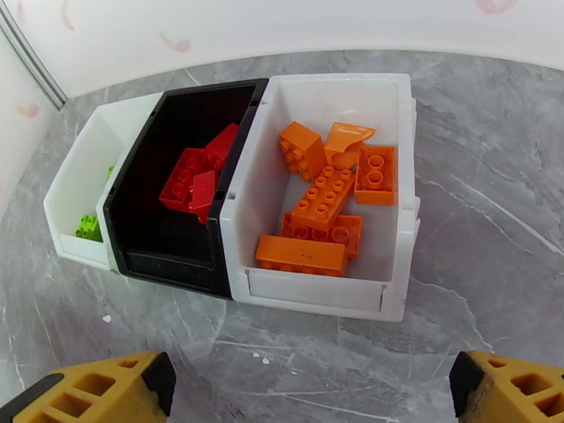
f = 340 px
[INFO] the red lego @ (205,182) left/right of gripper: Left.
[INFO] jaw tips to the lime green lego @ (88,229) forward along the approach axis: 208 millimetres.
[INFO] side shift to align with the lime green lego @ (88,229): 252 millimetres left.
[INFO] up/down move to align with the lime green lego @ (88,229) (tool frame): 77 millimetres down.
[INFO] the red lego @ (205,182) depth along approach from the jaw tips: 168 millimetres.
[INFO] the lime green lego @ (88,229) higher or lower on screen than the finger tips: Higher.
